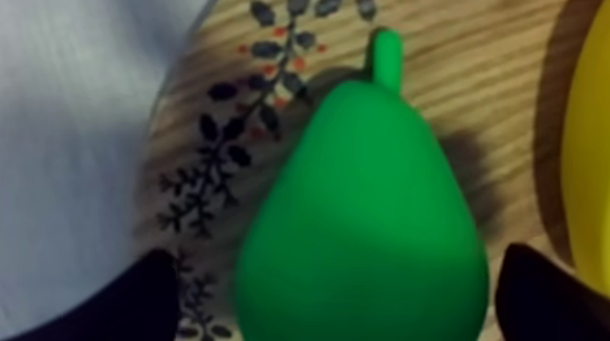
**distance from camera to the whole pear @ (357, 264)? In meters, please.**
Somewhere near 0.103 meters.

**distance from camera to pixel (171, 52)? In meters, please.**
Somewhere near 0.149 meters.

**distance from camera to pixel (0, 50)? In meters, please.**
Somewhere near 0.147 meters.

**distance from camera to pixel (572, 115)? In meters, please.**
Somewhere near 0.136 meters.

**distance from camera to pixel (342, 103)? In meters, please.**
Somewhere near 0.115 meters.

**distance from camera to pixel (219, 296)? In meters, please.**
Somewhere near 0.168 meters.

